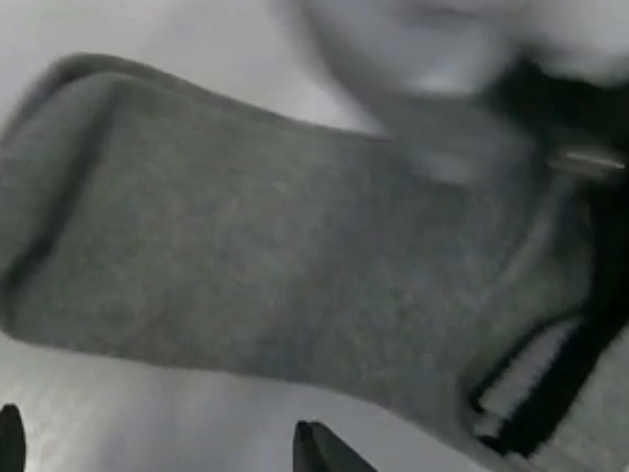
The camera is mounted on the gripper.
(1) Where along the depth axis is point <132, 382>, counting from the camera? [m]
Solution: Around 0.241 m.
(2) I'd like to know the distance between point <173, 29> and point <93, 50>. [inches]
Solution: Around 1.0 in.
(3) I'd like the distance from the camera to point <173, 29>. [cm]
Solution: Around 27.0 cm.
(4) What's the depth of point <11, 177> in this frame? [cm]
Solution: Around 23.3 cm.
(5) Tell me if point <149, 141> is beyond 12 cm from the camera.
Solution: Yep.
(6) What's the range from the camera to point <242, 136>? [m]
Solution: Around 0.256 m.
